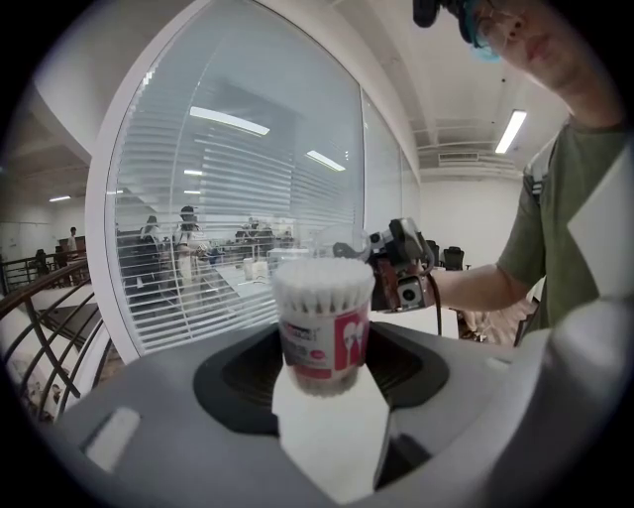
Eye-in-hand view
(1) Along the viewing direction, how far away is the spot at column 228, row 133?
Solution: Close to 12.5 in.
(2) How far away from the viewer does the spot at column 232, row 234 sit?
Solution: Approximately 15.4 in.
(3) Checking: how far is the spot at column 431, row 186 from the spot at column 212, row 295?
Solution: Just about 178.8 in.
(4) Is the spot at column 431, row 186 nearer the camera than the spot at column 264, row 300, or is it the reverse?
Solution: The spot at column 264, row 300 sits closer.
